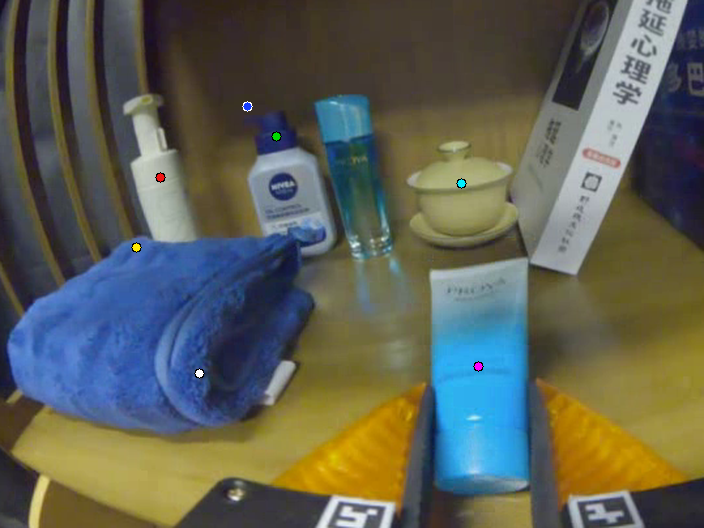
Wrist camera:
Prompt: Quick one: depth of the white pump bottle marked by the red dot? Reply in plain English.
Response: The distance from the camera to the white pump bottle marked by the red dot is 32.1 centimetres.

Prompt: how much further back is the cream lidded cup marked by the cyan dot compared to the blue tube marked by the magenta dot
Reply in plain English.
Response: The range offset of the cream lidded cup marked by the cyan dot beyond the blue tube marked by the magenta dot is 14.6 centimetres.

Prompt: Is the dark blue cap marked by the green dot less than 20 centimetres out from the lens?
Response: No

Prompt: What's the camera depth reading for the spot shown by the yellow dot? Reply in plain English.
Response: The camera sees the spot shown by the yellow dot at a depth of 30.2 centimetres.

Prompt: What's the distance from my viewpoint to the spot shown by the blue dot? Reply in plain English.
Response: The depth of the spot shown by the blue dot is 38.4 centimetres.

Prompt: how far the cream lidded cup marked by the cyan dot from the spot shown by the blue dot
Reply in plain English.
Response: A string stretched from the cream lidded cup marked by the cyan dot to the spot shown by the blue dot would measure 23.5 centimetres.

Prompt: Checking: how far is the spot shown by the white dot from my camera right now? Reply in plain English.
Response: The distance between the camera and the spot shown by the white dot comes out to 16.4 centimetres.

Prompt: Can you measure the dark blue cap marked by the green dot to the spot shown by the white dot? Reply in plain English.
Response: The actual distance between the dark blue cap marked by the green dot and the spot shown by the white dot is close to 23.6 centimetres.

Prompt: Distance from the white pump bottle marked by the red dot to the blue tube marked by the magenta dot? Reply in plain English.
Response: The distance of the blue tube marked by the magenta dot from the white pump bottle marked by the red dot is about 29.8 centimetres.

